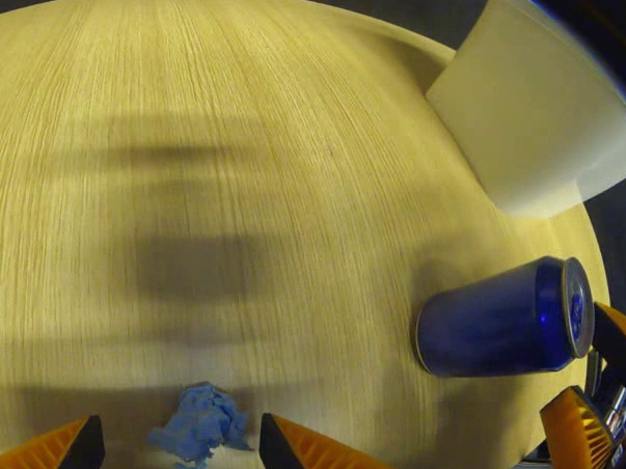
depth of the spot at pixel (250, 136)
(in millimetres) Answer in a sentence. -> The depth of the spot at pixel (250, 136) is 258 mm.
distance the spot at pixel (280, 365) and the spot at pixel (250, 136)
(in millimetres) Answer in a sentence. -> The spot at pixel (280, 365) and the spot at pixel (250, 136) are 196 mm apart.
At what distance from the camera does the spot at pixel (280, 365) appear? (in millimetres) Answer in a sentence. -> The spot at pixel (280, 365) has a depth from the camera of 196 mm.
